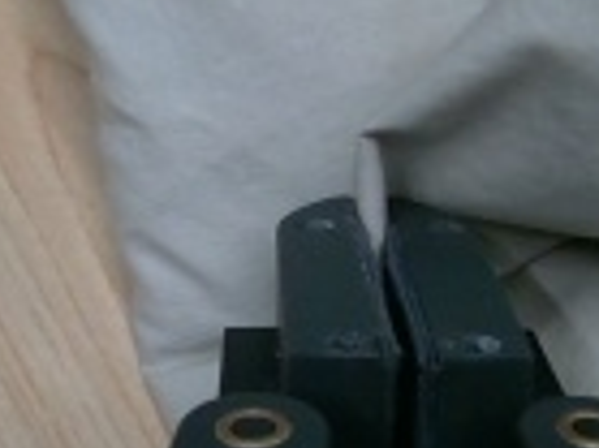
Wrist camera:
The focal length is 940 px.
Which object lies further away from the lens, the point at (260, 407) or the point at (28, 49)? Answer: the point at (28, 49)
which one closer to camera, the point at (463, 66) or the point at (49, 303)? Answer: the point at (463, 66)
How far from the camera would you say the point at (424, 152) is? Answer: 100 millimetres
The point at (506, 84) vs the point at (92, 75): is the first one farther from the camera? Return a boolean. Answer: false
